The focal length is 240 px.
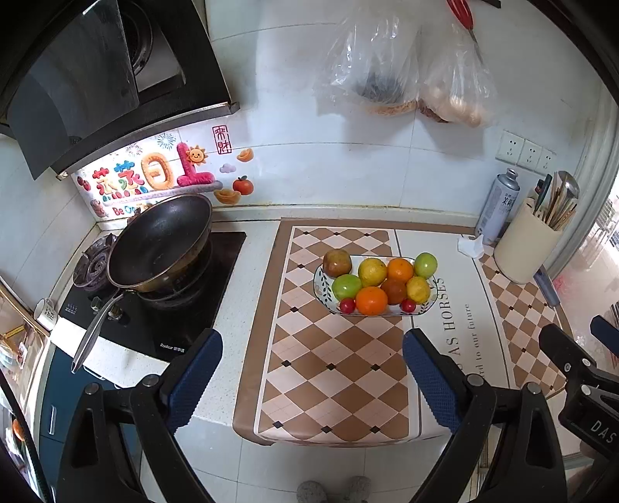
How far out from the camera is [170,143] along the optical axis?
516 millimetres

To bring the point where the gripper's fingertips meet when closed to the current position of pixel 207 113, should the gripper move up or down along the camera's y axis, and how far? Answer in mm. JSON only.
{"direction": "up", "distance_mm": 339}

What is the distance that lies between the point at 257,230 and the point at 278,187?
0.452ft

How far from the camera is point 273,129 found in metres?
0.497

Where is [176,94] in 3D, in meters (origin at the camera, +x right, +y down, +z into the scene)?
(-0.279, -0.348, 0.338)

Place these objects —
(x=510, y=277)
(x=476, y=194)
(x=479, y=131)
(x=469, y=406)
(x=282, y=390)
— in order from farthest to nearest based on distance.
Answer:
(x=476, y=194), (x=510, y=277), (x=479, y=131), (x=282, y=390), (x=469, y=406)

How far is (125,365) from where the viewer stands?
0.397 metres

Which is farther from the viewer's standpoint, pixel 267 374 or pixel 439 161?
pixel 439 161

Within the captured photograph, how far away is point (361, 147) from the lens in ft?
1.703

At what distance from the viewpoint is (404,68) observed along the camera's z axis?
0.290 m

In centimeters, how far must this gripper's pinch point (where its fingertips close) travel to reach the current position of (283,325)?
35.5

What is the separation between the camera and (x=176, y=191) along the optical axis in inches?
25.29

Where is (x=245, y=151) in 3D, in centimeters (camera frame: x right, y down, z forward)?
(-16.8, -28.5, 54.5)

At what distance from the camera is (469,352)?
391 mm

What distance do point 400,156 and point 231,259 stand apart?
20.03 inches

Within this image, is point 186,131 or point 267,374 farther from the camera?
point 186,131

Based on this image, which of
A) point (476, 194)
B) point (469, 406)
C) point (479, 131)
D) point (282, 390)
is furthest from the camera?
point (476, 194)

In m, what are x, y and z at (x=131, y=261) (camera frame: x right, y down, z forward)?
(-0.465, -0.004, 0.488)

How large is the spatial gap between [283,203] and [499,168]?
0.651 m

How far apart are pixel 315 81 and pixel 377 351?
56.9cm

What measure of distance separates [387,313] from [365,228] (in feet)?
0.915

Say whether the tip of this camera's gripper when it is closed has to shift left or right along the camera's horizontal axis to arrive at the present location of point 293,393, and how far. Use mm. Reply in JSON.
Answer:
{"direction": "left", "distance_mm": 32}

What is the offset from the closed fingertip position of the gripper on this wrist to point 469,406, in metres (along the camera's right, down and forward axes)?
(0.054, 0.014, -0.075)

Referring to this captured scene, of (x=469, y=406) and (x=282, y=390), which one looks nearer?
(x=469, y=406)

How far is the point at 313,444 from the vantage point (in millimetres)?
343

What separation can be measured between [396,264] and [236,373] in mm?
394

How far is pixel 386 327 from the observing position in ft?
1.487
